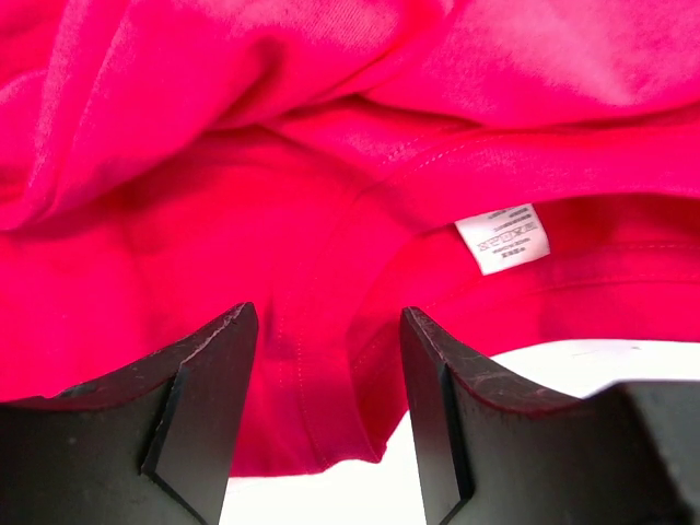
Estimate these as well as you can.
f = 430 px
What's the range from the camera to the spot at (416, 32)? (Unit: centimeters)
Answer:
10.1 cm, roughly.
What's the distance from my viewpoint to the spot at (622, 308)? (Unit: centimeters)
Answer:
It's roughly 13.7 cm from the lens.
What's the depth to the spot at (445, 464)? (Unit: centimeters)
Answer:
Around 8.4 cm.
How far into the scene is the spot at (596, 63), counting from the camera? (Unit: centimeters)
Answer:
The depth is 9.9 cm.
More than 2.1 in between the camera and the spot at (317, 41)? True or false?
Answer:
True.
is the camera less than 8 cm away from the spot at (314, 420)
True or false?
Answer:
False.
